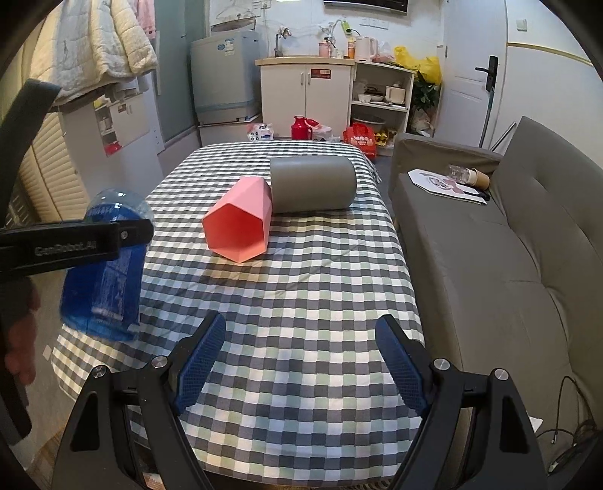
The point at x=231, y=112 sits 159.1 centimetres from the camera.
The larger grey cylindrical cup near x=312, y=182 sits 25.8 centimetres from the camera.
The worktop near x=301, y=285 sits 21.6 centimetres from the camera.
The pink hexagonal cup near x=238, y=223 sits 21.2 centimetres from the camera.
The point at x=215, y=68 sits 130.3 centimetres from the camera.
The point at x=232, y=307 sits 20.1 centimetres from the camera.
